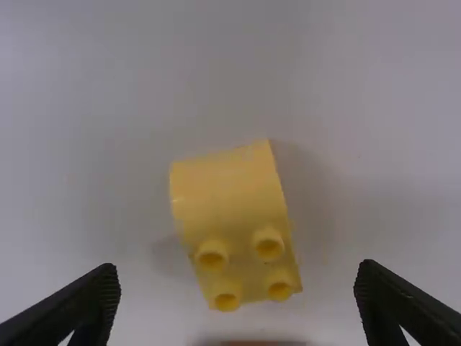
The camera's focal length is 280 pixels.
Measured along its longest side, the yellow block is about 0.05m.
The z-distance from the camera to the yellow block is 0.08m.
The width of the yellow block is 0.03m.
